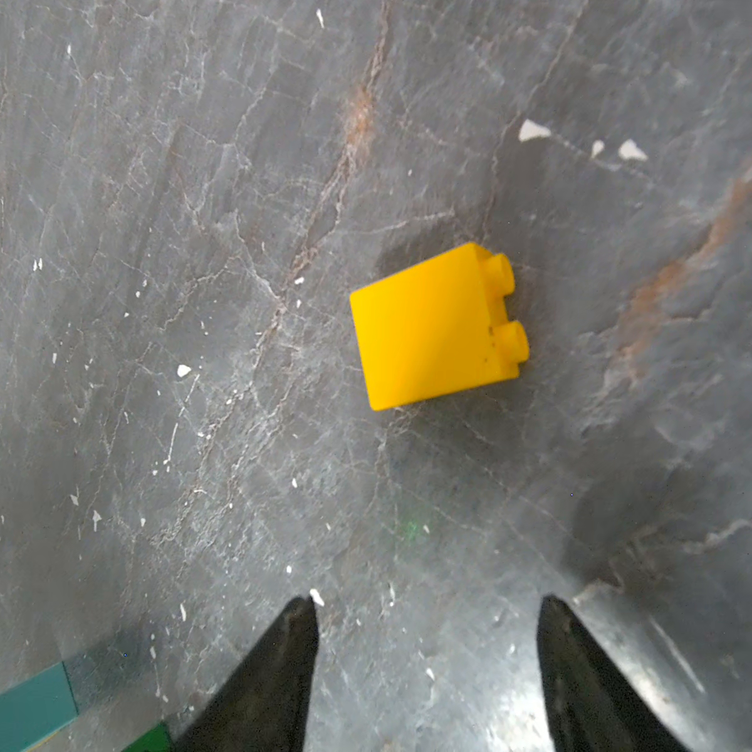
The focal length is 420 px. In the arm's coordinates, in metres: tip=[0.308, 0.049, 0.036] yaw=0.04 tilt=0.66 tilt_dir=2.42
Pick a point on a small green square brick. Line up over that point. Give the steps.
Small green square brick: at (17, 719)
Spot straight below the gripper: (481, 567)
Error right in the picture ≈ -0.259 m
Error up in the picture ≈ -0.129 m
Picture right, in the arm's axes = (cos(yaw), sin(yaw)) = (cos(0.04), sin(0.04)) = (0.999, 0.040)
Picture up, in the arm's axes = (-sin(yaw), cos(yaw)) = (-0.040, 0.999)
Move = error right * picture right + error up * picture up = -0.259 * (0.999, 0.040) + (-0.129) * (-0.040, 0.999) = (-0.254, -0.139) m
New position = tip + move = (0.308, 0.049) + (-0.254, -0.139) = (0.054, -0.090) m
Distance to move = sqrt((-0.254)^2 + (-0.139)^2) = 0.290 m
Lined up before moving (within 0.02 m)? 0.290 >= 0.02, so no
